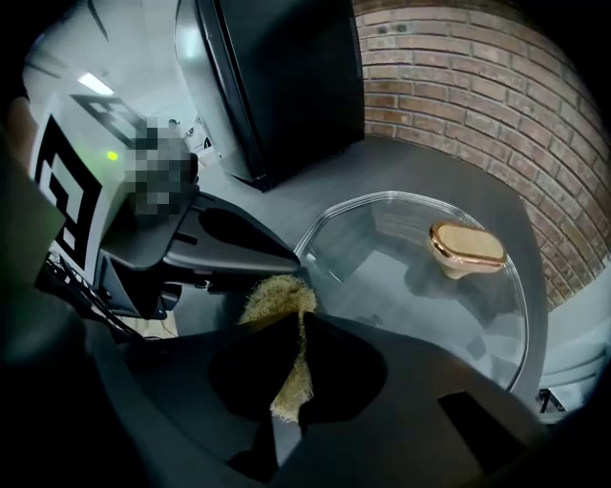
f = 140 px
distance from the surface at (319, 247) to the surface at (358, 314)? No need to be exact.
That's roughly 0.09m.

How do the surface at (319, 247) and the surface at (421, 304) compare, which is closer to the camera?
the surface at (421, 304)

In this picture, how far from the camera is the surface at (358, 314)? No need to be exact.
Roughly 0.12m from the viewpoint.

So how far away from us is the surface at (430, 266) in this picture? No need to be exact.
About 0.13m from the camera.

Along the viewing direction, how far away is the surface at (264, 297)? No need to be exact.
The depth is 0.12m.

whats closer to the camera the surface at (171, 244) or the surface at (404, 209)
Going with the surface at (171, 244).

